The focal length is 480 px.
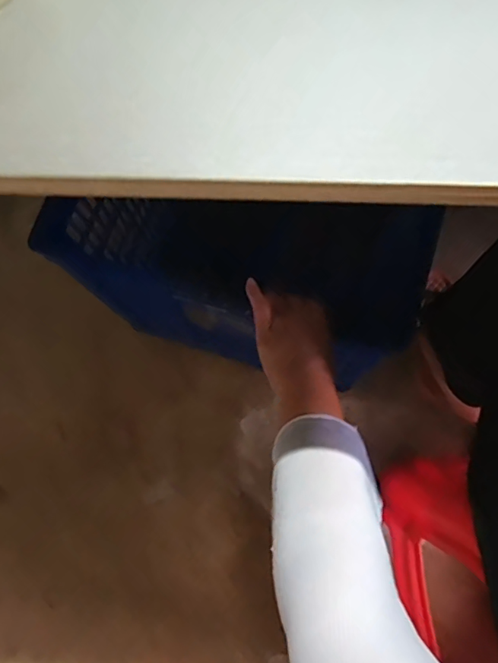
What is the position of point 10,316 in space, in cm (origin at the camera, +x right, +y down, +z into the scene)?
(-48.2, -3.0, 96.9)

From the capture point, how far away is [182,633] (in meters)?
0.84

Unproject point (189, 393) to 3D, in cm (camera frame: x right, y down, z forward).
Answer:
(-11.4, 11.9, 93.0)

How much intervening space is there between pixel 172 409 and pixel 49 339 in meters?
0.29

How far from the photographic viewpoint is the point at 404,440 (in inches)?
34.57

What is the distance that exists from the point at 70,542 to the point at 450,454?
0.70 m

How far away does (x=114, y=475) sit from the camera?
0.90 meters

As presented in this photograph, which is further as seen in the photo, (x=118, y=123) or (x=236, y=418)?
(x=236, y=418)

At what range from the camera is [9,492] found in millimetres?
910

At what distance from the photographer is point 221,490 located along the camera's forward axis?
34.80 inches

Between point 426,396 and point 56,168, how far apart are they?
79.7cm

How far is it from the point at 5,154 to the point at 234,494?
754 millimetres

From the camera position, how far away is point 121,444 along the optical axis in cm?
90.9

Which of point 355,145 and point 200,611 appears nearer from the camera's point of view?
point 355,145

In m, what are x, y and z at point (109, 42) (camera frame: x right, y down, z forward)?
(-0.075, -0.154, 0.257)

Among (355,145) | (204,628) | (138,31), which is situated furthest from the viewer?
(204,628)

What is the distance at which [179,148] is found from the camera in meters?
0.24

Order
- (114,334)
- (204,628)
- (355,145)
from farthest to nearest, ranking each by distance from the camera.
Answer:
1. (114,334)
2. (204,628)
3. (355,145)

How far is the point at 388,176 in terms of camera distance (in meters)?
0.23

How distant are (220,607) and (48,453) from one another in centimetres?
42.3

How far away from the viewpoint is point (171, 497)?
884mm

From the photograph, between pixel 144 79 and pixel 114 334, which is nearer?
pixel 144 79

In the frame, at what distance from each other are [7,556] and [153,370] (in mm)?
419
